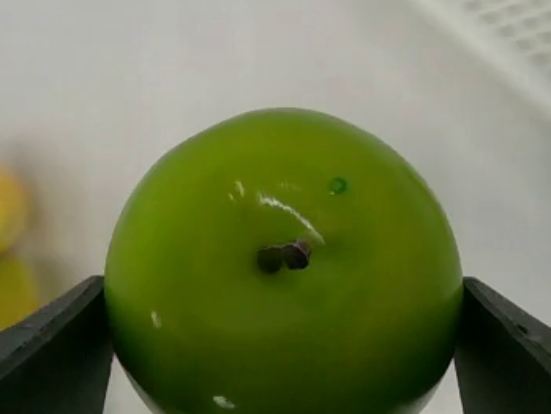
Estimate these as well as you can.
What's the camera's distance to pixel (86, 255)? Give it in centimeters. 39.1 centimeters
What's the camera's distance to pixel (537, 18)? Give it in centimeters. 31.5 centimeters
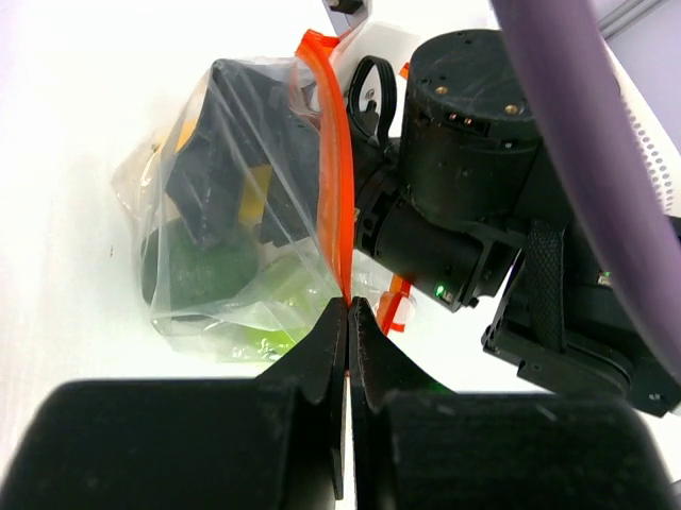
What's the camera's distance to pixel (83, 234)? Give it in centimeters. 27.4 centimeters
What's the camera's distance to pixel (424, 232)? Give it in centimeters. 18.1 centimeters
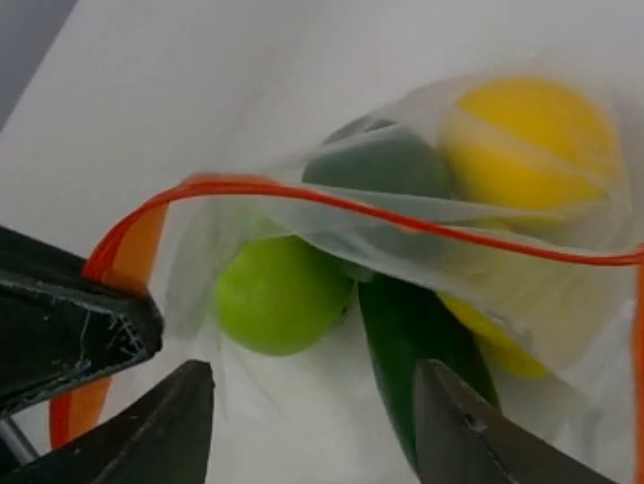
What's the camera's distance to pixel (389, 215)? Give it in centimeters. 29.2 centimeters
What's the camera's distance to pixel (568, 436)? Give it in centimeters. 30.2 centimeters
